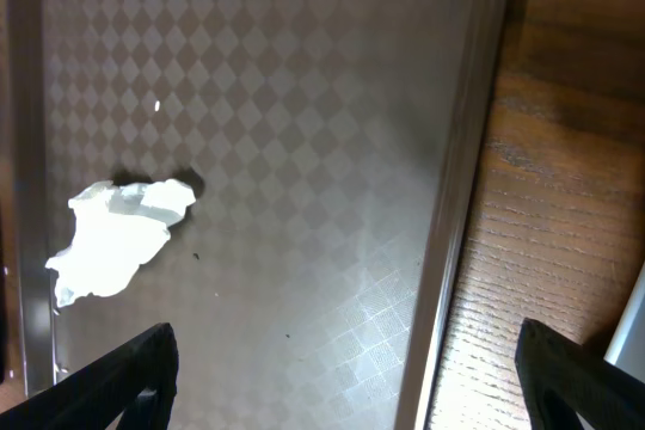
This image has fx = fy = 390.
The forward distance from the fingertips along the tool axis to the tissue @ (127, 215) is 0.131 meters.
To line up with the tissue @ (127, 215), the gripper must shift left.
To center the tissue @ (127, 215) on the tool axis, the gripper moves 0.131 meters to the left and 0.024 meters down.
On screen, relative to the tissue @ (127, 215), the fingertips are lower.
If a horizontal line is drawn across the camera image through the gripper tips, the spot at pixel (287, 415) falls below it.
